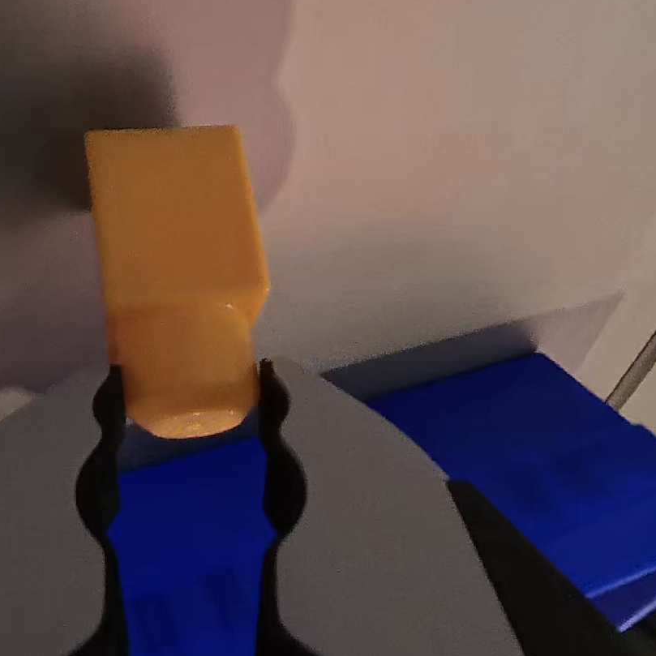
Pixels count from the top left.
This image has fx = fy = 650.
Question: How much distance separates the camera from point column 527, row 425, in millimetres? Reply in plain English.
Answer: In this image, the depth of point column 527, row 425 is roughly 275 mm.

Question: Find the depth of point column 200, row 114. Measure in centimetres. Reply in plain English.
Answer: Point column 200, row 114 has a depth from the camera of 15.5 cm.

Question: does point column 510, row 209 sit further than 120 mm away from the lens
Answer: yep

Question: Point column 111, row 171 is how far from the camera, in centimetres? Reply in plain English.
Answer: Point column 111, row 171 appears at a camera distance of 12.6 cm.

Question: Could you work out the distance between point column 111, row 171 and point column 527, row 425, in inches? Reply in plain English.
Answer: Going straight from point column 111, row 171 to point column 527, row 425 covers 8.0 in.

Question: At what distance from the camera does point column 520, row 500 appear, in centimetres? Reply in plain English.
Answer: The range from the camera to point column 520, row 500 is 24.2 cm.

